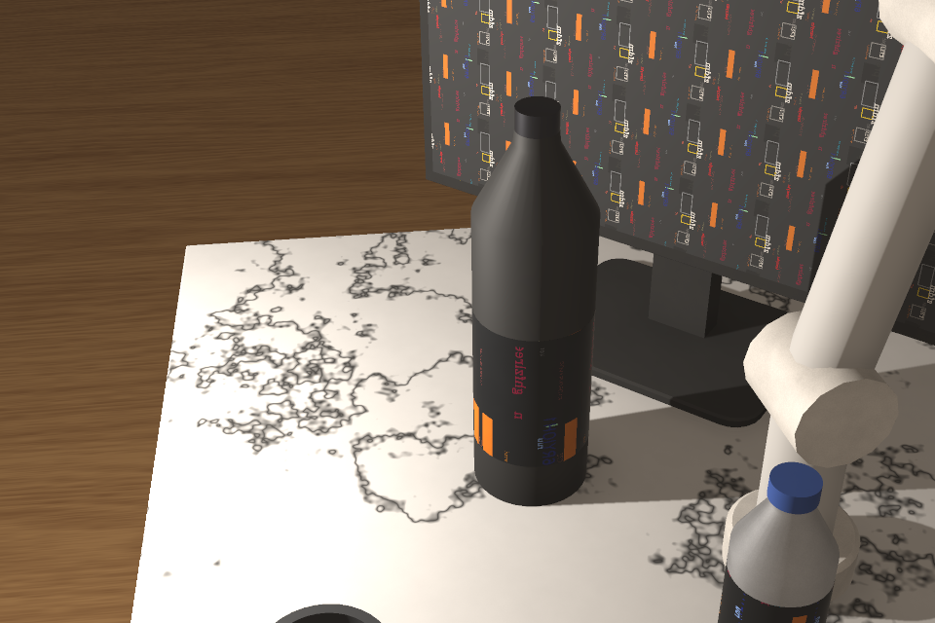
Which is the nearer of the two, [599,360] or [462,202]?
[599,360]

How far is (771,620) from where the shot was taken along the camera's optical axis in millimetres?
763

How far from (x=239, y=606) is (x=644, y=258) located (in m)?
0.552

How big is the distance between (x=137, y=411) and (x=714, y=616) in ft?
4.377

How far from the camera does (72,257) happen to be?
2401mm

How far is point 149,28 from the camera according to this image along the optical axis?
3.285m

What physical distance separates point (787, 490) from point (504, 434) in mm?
262

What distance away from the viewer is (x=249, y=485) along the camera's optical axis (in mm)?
1000

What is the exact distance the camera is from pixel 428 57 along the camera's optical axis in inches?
45.03

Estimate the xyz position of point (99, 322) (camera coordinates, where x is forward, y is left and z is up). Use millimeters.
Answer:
(2228, 633, -19)

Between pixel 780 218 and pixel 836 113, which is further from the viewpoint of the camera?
pixel 780 218

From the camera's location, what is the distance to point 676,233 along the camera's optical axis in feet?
3.550

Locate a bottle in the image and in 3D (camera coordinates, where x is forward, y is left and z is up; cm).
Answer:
[781, 555], at (74.4, -18.1, -14.0)

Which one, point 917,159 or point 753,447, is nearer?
point 917,159

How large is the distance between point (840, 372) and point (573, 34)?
1.279ft

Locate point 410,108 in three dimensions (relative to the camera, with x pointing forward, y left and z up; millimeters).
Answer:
(2892, 127, 454)

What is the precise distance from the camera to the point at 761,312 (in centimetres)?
116.3

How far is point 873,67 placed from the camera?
91.3 centimetres
